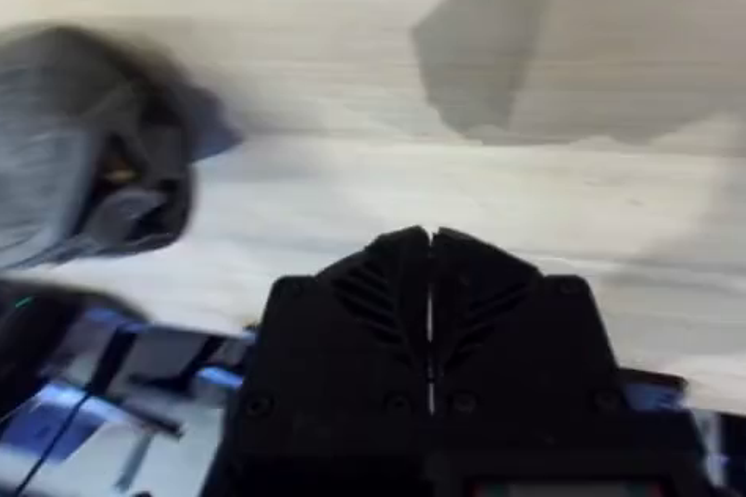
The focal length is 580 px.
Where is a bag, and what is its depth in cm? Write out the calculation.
Pixel: (52, 142)
Opposite edges: (28, 33), (60, 262)
Size in pixels = sqrt((60 - 28)^2 + (262 - 33)^2) = 231 px
Real size ≈ 9.1 cm
Distance from the camera = focal length * real size / size in pixels = 580 * 9.1 / 231 = 22.8 cm
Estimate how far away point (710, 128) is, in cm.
19.5
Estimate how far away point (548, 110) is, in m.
0.206
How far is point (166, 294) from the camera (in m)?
0.502
